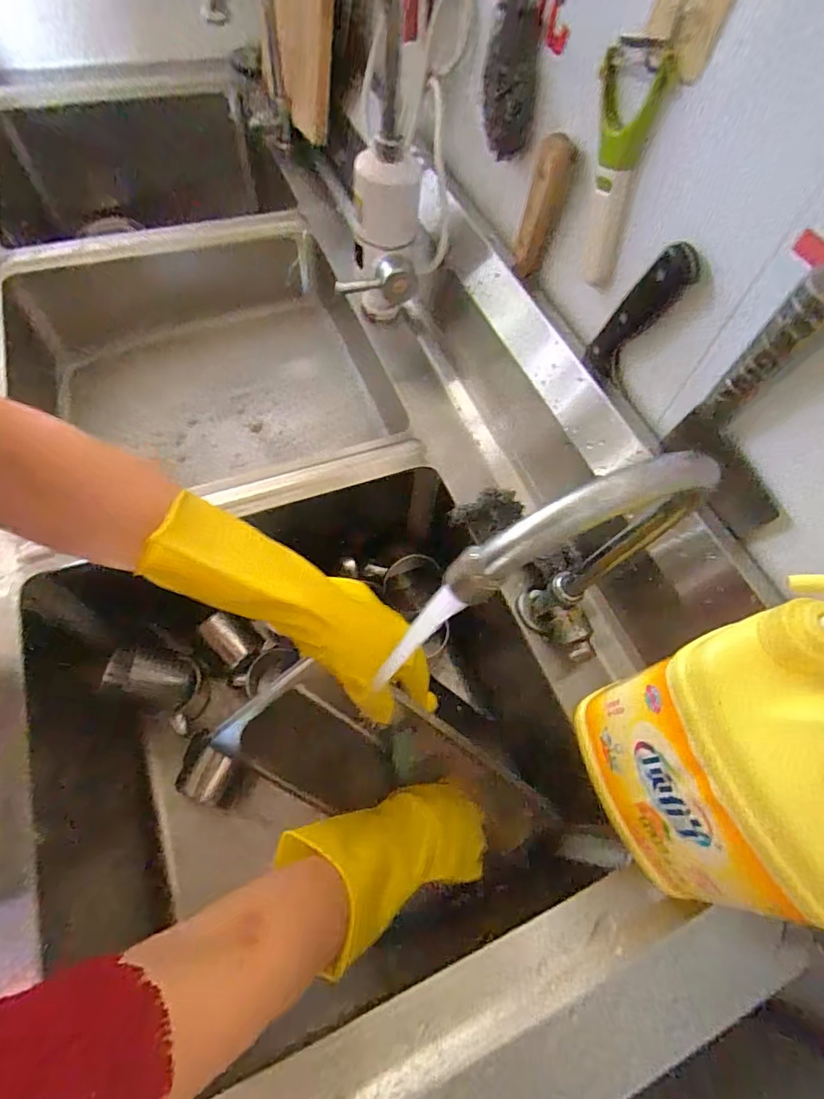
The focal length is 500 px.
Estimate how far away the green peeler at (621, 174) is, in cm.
34.8
